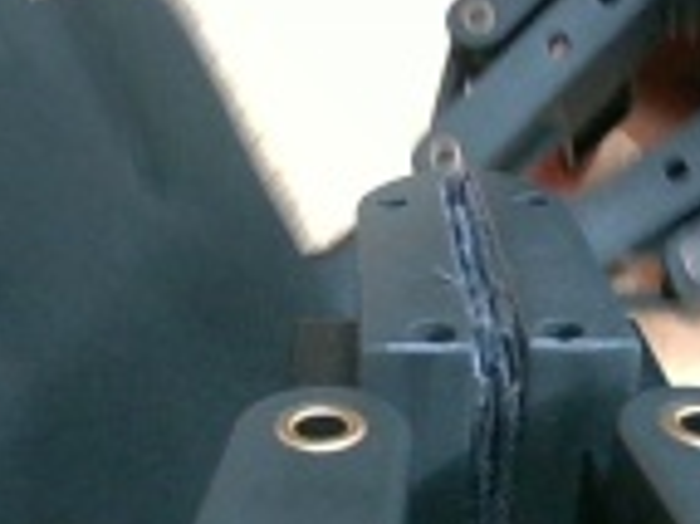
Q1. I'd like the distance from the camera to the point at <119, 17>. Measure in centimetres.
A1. Approx. 20.7 cm.

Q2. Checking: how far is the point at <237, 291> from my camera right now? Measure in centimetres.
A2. Approx. 18.4 cm.

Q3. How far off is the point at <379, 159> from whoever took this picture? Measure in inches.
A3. Approx. 8.7 in.

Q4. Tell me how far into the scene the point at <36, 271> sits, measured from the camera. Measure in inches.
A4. Approx. 6.8 in.

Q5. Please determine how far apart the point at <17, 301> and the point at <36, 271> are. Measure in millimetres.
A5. Approx. 6 mm.

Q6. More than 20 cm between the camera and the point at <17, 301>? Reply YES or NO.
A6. NO.

